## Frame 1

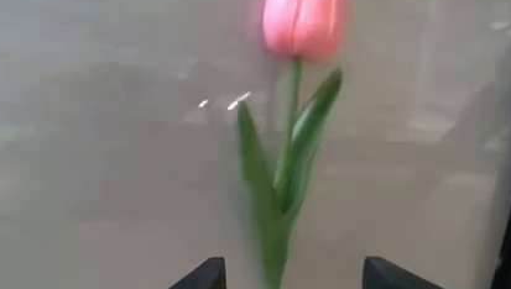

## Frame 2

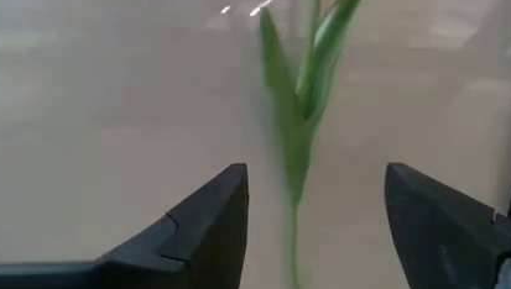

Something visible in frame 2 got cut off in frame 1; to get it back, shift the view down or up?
Down

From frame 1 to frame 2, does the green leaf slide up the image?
Yes

